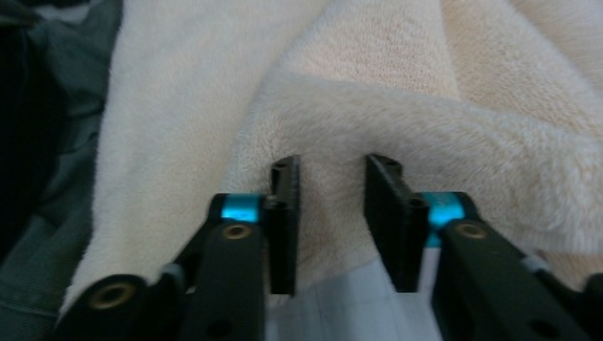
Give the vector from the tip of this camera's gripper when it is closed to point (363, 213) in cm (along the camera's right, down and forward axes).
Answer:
(1.7, 1.2, 1.6)

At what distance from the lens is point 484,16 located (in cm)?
17.8

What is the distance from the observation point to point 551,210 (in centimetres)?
10.8

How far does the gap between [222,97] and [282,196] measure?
0.11 m

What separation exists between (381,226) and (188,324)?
0.208ft

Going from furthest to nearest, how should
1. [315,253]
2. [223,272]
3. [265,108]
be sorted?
1. [265,108]
2. [315,253]
3. [223,272]

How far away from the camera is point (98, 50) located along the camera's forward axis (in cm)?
26.3

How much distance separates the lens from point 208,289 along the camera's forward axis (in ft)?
0.18

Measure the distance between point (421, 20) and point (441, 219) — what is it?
0.14 m

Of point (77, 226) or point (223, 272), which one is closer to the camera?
point (223, 272)

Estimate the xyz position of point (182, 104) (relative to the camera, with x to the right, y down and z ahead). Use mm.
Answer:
(-65, -36, 171)

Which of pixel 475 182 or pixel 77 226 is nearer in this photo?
pixel 475 182

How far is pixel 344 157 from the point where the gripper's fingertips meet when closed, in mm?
29

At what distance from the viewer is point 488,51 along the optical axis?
6.76 inches

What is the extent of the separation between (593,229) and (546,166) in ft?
0.08

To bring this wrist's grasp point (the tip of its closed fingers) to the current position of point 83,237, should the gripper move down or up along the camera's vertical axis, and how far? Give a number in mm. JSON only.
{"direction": "down", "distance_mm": 36}

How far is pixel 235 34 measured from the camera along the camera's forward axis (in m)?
0.19

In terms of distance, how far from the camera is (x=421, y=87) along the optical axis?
16.2cm

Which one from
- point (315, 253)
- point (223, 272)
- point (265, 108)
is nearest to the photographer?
point (223, 272)

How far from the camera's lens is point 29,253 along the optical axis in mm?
183

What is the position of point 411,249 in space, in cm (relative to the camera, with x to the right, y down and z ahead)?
(2.8, 2.0, 7.8)

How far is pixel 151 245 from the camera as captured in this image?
0.424 feet

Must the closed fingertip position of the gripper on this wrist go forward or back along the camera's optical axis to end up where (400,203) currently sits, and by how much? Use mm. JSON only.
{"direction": "back", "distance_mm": 30}

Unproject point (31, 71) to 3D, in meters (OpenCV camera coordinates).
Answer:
(-0.206, -0.076, 0.235)

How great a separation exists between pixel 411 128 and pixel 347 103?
30mm
